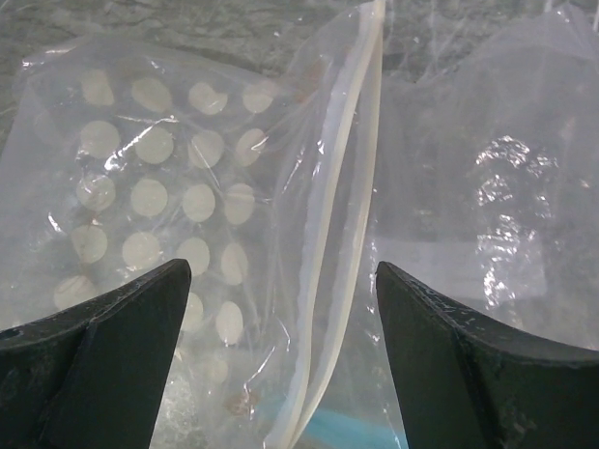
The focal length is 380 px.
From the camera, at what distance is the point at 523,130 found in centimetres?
29.1

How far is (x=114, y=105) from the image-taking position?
0.988 feet

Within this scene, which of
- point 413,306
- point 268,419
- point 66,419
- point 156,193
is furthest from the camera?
point 156,193

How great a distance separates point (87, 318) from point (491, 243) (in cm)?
27.4

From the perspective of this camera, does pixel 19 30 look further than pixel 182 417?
Yes

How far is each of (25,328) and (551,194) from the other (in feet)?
1.07

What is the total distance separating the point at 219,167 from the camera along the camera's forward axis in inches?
11.55

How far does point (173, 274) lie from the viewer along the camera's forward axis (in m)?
0.13

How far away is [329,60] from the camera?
30.0cm

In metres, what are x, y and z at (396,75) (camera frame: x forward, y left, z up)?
(0.298, -0.077, 0.118)

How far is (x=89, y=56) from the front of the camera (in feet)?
1.01

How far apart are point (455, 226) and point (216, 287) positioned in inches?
7.27

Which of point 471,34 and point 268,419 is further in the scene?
point 471,34

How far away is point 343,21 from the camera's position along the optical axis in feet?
1.00

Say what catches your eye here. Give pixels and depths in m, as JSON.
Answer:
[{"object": "bag", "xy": [153, 184], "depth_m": 0.293}]

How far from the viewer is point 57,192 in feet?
0.96

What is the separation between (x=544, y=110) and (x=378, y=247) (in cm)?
16.9

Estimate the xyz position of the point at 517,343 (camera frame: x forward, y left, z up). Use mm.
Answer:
(74, -43, -23)
